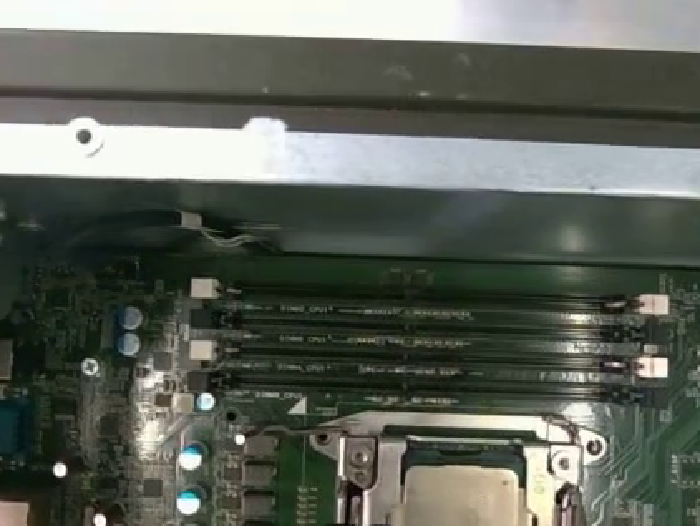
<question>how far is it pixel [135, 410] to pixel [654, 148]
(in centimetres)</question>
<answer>19.0</answer>
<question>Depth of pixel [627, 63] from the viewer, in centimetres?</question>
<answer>8.4</answer>
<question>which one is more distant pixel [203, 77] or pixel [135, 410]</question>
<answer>pixel [135, 410]</answer>
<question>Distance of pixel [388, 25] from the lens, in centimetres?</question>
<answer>26.8</answer>
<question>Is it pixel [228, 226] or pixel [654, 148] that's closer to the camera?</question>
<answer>pixel [654, 148]</answer>
